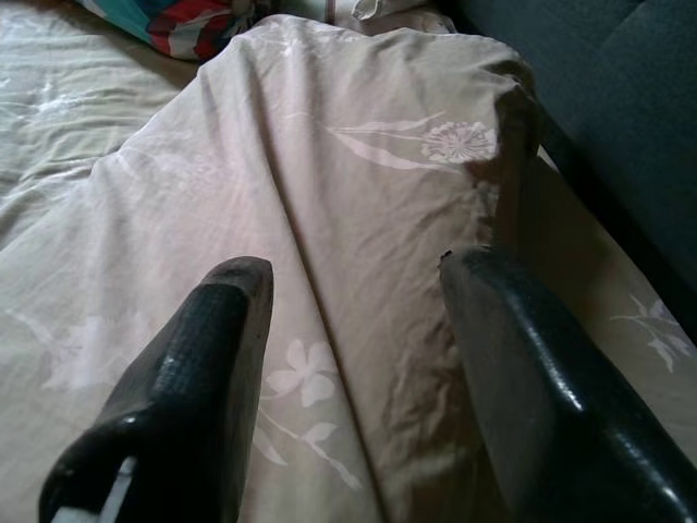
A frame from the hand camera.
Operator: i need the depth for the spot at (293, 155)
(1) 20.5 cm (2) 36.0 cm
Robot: 2
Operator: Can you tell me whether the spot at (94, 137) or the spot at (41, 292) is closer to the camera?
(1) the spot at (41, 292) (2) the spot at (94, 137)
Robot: 1
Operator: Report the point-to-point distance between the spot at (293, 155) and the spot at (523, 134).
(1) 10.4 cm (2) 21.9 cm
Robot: 2
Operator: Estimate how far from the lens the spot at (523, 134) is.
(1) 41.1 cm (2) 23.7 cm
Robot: 1
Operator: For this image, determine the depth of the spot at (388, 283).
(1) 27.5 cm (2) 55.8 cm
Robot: 1
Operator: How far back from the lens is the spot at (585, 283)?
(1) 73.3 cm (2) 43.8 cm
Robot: 2
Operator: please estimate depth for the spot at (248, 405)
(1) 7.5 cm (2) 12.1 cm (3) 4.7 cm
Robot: 1
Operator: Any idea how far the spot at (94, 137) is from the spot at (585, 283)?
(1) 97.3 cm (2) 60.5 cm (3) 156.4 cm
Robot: 2
